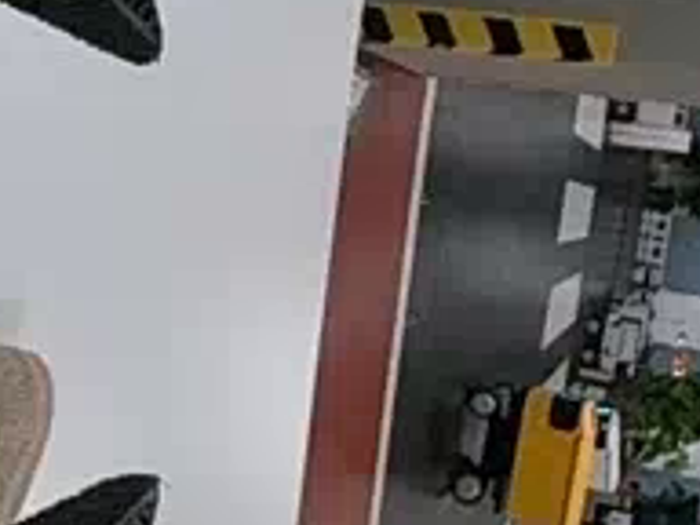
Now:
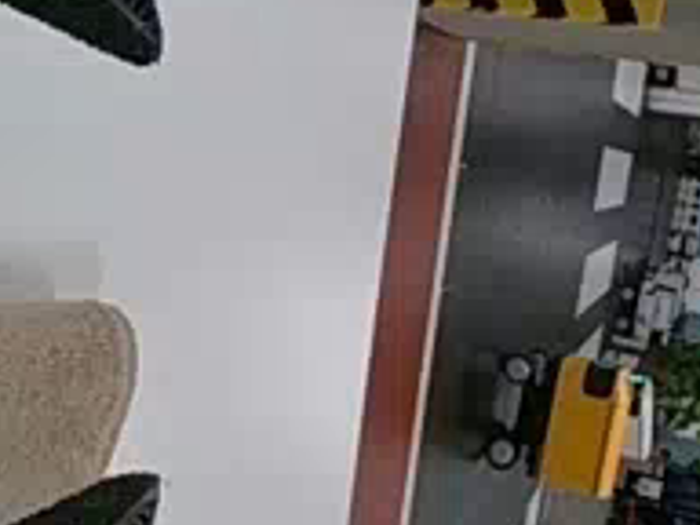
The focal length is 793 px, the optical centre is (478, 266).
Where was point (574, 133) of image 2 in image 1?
[535, 166]
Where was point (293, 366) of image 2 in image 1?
[229, 404]
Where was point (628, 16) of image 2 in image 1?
[584, 53]
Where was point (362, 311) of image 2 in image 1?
[303, 347]
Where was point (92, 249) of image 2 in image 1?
[9, 289]
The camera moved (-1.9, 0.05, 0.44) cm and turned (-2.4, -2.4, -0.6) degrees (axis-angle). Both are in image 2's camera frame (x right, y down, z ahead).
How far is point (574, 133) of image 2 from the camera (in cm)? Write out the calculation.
In image 1: (535, 166)
Lens distortion: small
Without the rotation = (535, 166) rotated by (2.4, 2.4, 0.6) degrees = (570, 132)
Disparity in x = 570 - 574 = -4 px, too small to triangulate
Estimated depth ≈ 551.1 cm
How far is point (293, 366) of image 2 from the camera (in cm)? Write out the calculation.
In image 1: (229, 404)
Lens distortion: small
Without the rotation = (229, 404) rotated by (2.4, 2.4, 0.6) degrees = (265, 366)
Disparity in x = 265 - 293 = -28 px
Pixels from centre = 265 - 478 = -213 px
Depth = (focal length × move right - pixels from centre × move ahead) / disparity = (793 × (-1.9) - (-213) × 0.44) / (-28) = (-1506.7 - (-93.72)) / (-28) = -1412.98 / (-28) = 50.5 cm
